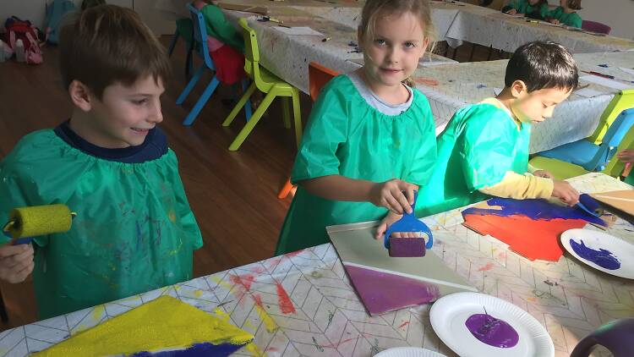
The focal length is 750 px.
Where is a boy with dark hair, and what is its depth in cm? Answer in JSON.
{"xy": [503, 136], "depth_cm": 183.0}
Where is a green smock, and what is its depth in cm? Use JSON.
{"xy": [353, 158], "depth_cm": 164.9}
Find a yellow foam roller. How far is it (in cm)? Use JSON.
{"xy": [40, 221], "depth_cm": 118.6}
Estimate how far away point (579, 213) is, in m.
1.758
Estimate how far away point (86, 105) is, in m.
1.374
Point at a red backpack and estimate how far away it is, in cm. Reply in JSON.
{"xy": [26, 38], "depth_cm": 462.7}
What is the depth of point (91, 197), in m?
1.405
